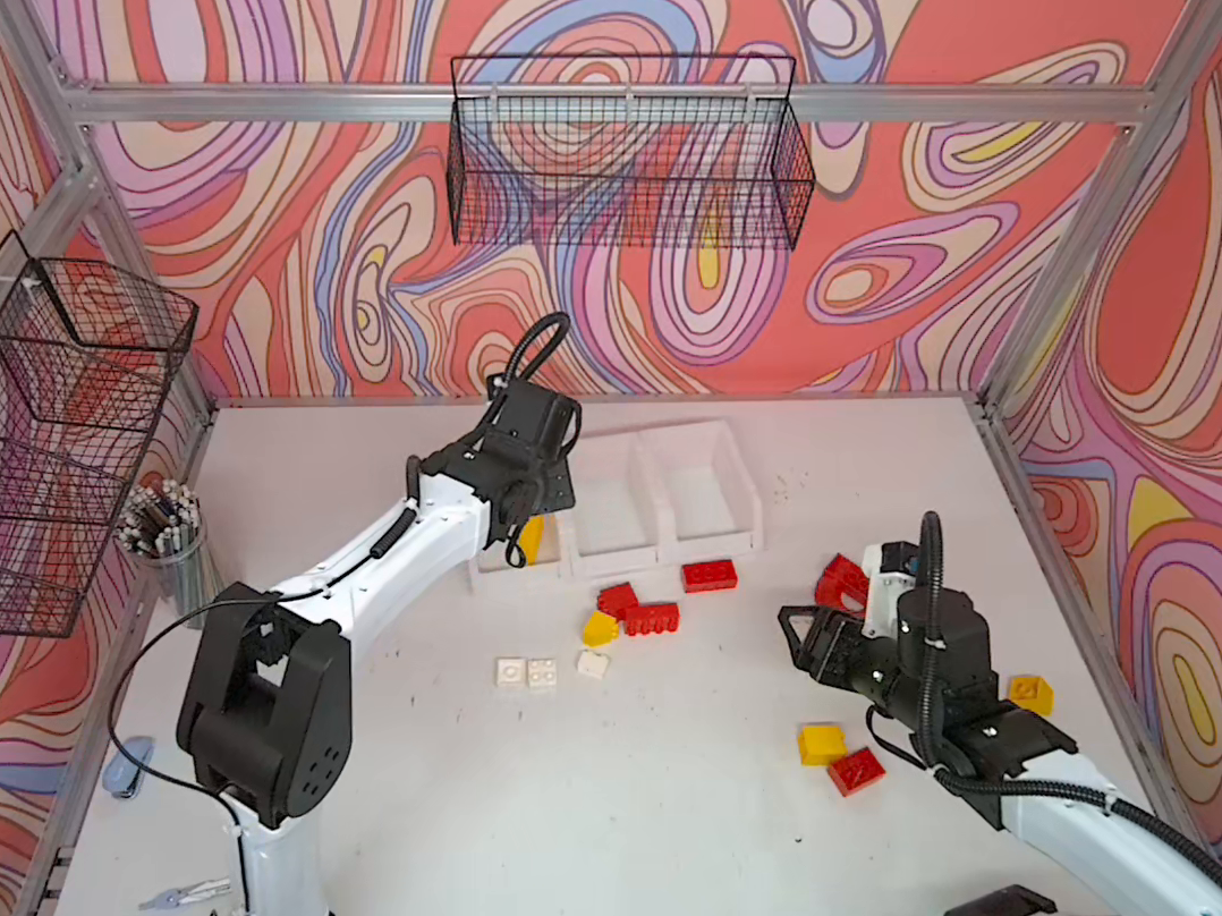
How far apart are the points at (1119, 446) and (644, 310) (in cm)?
61.8
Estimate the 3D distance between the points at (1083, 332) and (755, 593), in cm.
56.0
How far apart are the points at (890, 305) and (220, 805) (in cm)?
104.2
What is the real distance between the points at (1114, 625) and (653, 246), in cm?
75.2
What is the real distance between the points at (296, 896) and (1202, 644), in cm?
92.3
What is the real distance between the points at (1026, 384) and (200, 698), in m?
1.19
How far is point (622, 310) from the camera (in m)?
1.18
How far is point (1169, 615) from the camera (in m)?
0.92
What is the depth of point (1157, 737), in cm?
95.3
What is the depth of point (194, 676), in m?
0.51
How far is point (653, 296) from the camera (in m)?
1.17
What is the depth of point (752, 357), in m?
1.24
